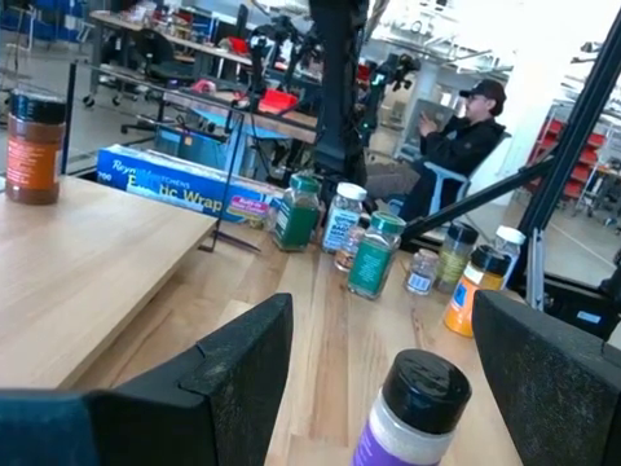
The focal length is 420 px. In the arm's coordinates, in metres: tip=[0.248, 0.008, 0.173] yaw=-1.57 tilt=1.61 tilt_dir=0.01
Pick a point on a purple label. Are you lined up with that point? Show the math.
Purple label: pixel (368, 444)
Where the gripper would land if lowered vertically: below the image
Gap right in the image ≈ 0.040 m
Gap up in the image ≈ 0.087 m
Image right, in the arm's axes = (cos(yaw), sin(yaw)) = (cos(-1.57), sin(-1.57)) = (0.001, -1.000)
Image up, in the arm's axes = (-sin(yaw), cos(yaw)) = (1.000, 0.001)
Move = gap right × image right + gap up × image up = 0.040 × (0.001, -1.000) + 0.087 × (1.000, 0.001) = (0.087, -0.040) m
New position = tip + move = (0.248, 0.008) + (0.087, -0.040) = (0.335, -0.032) m
Distance to move = √(0.087² + (-0.040)²) = 0.096 m
Lined up (within 0.02 m)? 0.096 ≥ 0.02, so no
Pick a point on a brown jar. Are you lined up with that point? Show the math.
Brown jar: pixel (36, 110)
Where the gripper would land if lowered vertically: below the image
Gap right in the image ≈ -0.292 m
Gap up in the image ≈ 0.301 m
Image right, in the arm's axes = (cos(yaw), sin(yaw)) = (cos(-1.57), sin(-1.57)) = (0.001, -1.000)
Image up, in the arm's axes = (-sin(yaw), cos(yaw)) = (1.000, 0.001)
Move = gap right × image right + gap up × image up = -0.292 × (0.001, -1.000) + 0.301 × (1.000, 0.001) = (0.301, 0.292) m
New position = tip + move = (0.248, 0.008) + (0.301, 0.292) = (0.549, 0.300) m
Distance to move = √(0.301² + 0.292²) = 0.419 m
Lined up (within 0.02 m)? 0.419 ≥ 0.02, so no
